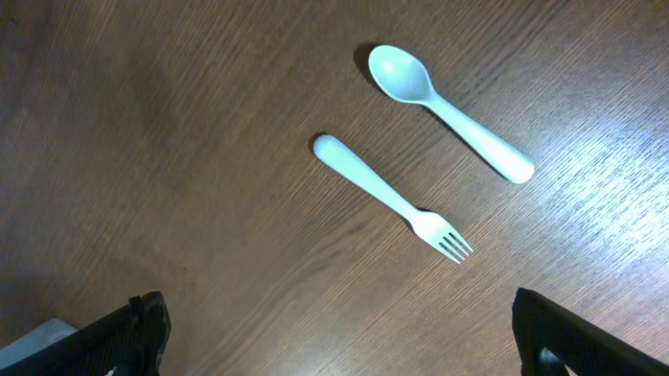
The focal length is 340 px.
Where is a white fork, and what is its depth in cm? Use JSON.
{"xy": [431, 226], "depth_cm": 29.2}
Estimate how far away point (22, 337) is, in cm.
35.4
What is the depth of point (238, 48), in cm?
27.5
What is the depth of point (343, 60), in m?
0.269
